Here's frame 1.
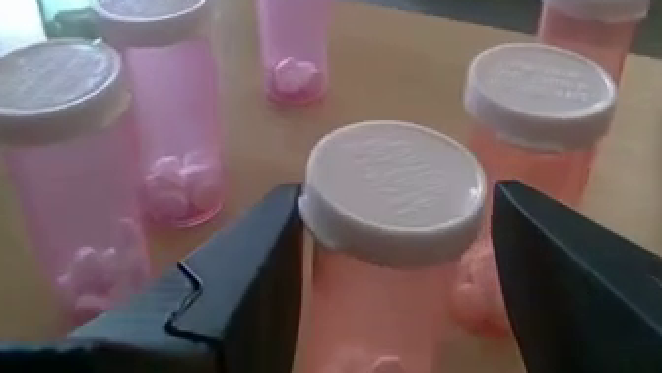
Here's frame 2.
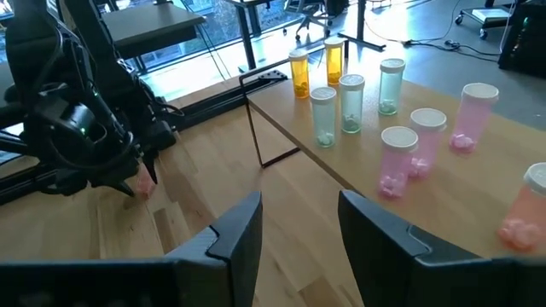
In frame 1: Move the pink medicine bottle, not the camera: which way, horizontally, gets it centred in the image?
Right.
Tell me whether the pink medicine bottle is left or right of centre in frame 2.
Right.
